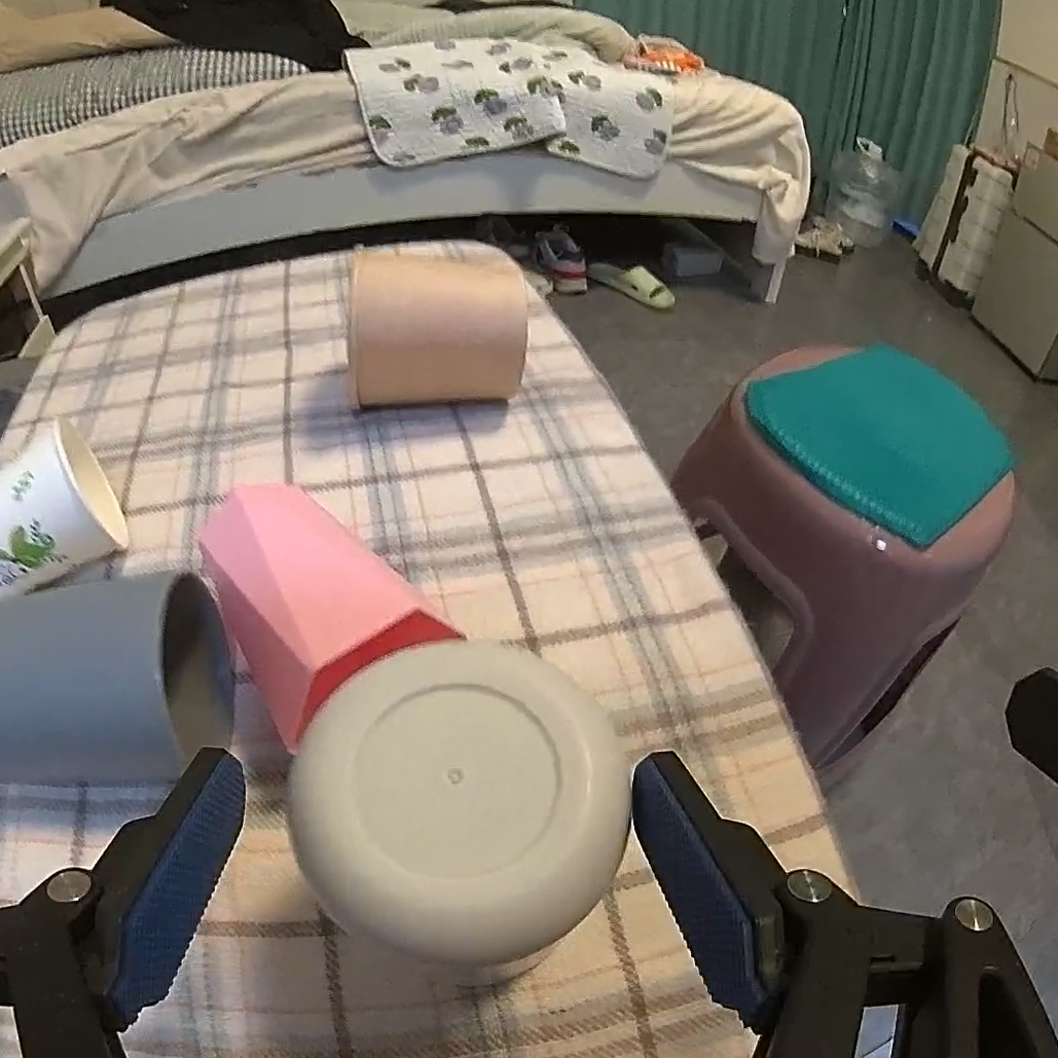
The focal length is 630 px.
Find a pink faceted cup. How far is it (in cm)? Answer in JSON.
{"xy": [317, 600], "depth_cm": 18.6}
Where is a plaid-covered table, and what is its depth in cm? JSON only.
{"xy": [358, 1053], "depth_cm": 15.5}
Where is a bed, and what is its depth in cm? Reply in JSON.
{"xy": [358, 148], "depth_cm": 100.3}
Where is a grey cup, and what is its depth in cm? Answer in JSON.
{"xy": [80, 683], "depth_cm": 16.5}
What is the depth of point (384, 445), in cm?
31.7
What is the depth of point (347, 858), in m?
0.101
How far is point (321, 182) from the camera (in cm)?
103.1
